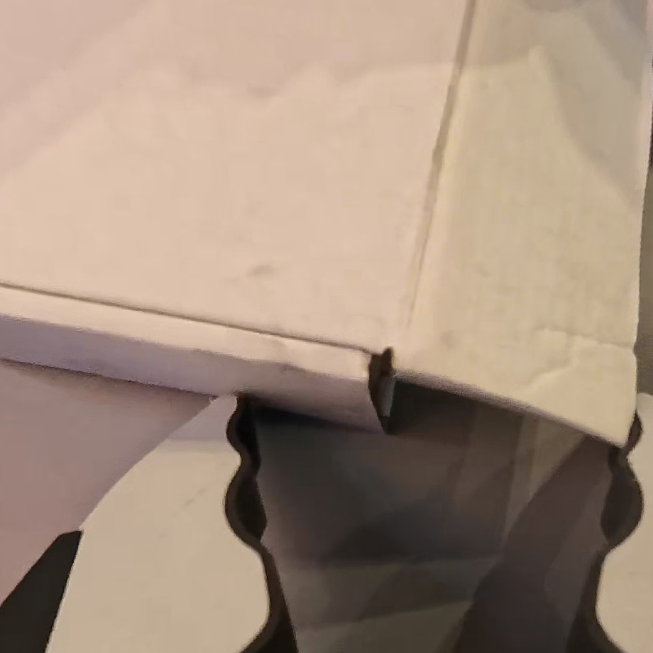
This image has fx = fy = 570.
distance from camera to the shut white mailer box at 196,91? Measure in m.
0.11
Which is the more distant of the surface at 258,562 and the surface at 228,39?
surface at 228,39
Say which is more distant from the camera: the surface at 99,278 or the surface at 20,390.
surface at 20,390
